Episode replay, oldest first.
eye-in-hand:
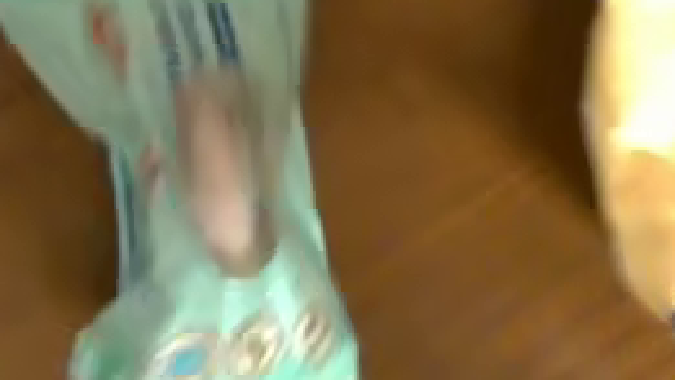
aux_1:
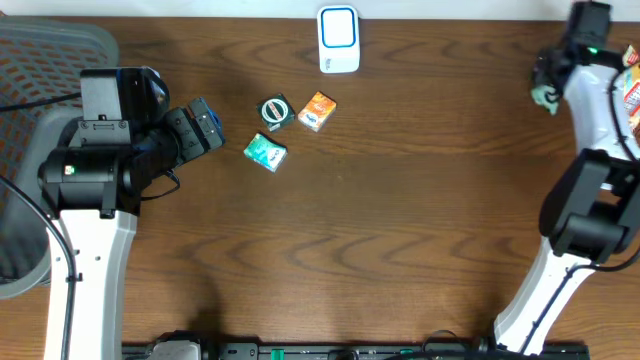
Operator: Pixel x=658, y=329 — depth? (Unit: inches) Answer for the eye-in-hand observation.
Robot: 9.5 inches
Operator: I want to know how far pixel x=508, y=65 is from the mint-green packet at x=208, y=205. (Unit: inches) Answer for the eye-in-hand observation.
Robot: 4.7 inches
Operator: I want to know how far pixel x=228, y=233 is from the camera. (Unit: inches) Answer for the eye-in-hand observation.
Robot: 6.3 inches
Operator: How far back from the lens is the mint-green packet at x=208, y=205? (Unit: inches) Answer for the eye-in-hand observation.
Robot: 6.3 inches
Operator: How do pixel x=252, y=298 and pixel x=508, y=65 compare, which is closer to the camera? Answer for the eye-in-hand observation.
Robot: Pixel x=252, y=298
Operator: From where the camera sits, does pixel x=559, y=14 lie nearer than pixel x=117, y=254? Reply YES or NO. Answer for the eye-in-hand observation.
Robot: NO
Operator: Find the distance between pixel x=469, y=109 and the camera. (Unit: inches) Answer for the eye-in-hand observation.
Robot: 9.4 inches
